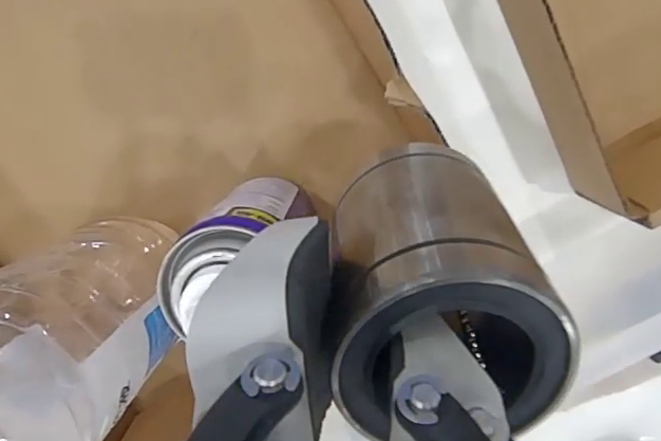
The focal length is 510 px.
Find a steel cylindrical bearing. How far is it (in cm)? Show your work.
Pixel: (446, 267)
Opposite edges: (330, 298), (550, 282)
Size in pixels = √((550 - 330)² + (298 - 282)²) = 221 px
True size ≈ 5.2 cm
Depth = focal length · true size / size in pixels = 510 · 5.2 / 221 = 12.0 cm
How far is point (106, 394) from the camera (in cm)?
14.7
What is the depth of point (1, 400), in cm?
12.0
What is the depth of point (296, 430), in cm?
9.3
